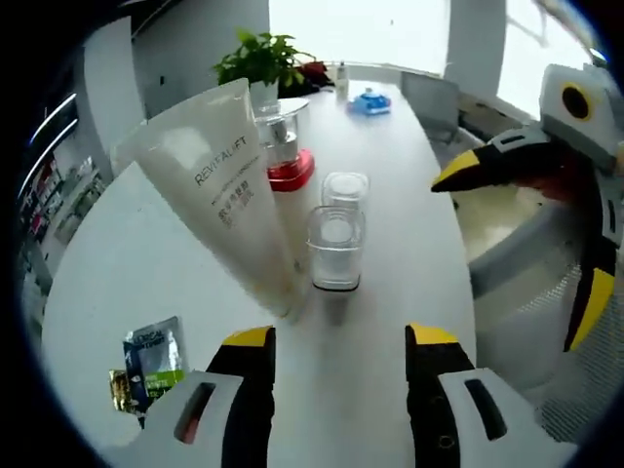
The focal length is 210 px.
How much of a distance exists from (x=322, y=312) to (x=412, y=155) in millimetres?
363

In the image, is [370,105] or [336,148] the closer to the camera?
[336,148]

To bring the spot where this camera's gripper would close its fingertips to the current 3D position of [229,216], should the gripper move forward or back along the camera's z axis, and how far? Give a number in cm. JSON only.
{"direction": "back", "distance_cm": 5.0}

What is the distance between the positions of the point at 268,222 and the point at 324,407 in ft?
0.51

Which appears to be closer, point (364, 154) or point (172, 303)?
point (172, 303)

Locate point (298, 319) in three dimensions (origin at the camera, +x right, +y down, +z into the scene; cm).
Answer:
(-3.2, 7.5, 18.7)

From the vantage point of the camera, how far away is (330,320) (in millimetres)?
186

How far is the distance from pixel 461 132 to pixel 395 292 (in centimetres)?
147.2

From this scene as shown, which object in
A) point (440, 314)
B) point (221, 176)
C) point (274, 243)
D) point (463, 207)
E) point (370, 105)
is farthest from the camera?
point (463, 207)

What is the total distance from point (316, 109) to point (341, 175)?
0.65m

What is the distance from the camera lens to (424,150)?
407 mm

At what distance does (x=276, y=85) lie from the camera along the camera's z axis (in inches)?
24.91

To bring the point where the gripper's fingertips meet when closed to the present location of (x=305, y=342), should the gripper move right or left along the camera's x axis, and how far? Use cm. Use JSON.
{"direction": "left", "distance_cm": 2.2}

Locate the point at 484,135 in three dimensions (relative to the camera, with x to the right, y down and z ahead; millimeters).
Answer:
(1396, -971, 1334)

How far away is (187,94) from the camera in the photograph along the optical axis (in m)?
1.55

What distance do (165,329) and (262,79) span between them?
765mm

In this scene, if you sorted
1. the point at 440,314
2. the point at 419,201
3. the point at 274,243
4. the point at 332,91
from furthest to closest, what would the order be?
the point at 332,91 > the point at 419,201 > the point at 440,314 > the point at 274,243

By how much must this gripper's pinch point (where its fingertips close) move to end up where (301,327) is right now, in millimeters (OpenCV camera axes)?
(-26, 31, 58)

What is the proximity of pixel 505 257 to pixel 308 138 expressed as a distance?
0.45m

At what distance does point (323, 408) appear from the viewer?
13.3 cm

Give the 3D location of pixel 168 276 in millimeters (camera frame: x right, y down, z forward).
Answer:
(-222, 49, 211)

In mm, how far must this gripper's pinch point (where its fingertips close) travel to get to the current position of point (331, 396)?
84

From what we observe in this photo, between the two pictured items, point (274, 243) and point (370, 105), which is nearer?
point (274, 243)

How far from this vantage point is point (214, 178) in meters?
0.06

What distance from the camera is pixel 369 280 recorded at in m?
0.21

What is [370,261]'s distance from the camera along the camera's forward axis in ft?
0.74

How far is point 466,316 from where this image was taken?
178 mm
